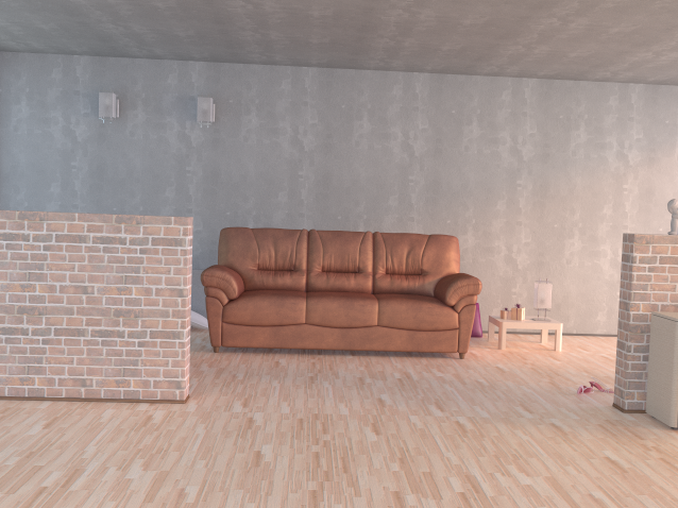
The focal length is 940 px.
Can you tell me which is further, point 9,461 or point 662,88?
point 662,88

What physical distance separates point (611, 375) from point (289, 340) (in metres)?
2.44

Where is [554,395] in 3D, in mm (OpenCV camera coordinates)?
(1375, 906, 5940)

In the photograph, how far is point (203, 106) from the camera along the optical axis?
876 cm

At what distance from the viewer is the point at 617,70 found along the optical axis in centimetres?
834

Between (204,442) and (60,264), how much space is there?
1.49 meters

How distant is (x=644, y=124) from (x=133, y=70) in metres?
4.89

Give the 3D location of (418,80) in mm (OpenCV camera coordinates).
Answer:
(755, -1649, 8983)

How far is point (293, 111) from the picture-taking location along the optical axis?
353 inches

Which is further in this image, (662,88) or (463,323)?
(662,88)

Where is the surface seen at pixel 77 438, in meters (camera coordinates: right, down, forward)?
(-1.24, 0.88, 4.51)

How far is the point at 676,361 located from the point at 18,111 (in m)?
6.43

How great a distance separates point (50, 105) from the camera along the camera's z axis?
350 inches

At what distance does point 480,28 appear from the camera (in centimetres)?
676

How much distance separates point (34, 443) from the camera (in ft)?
14.4

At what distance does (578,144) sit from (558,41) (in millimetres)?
2107

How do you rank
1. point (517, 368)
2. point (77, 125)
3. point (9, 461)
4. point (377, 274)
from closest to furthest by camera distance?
point (9, 461) → point (517, 368) → point (377, 274) → point (77, 125)

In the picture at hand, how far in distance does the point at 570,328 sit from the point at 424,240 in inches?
80.2

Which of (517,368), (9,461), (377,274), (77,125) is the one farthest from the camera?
(77,125)

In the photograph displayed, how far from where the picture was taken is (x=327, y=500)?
364 cm

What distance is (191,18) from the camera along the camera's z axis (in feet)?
22.7

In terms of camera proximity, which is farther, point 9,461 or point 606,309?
point 606,309

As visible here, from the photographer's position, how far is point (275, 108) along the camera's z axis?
8948 mm
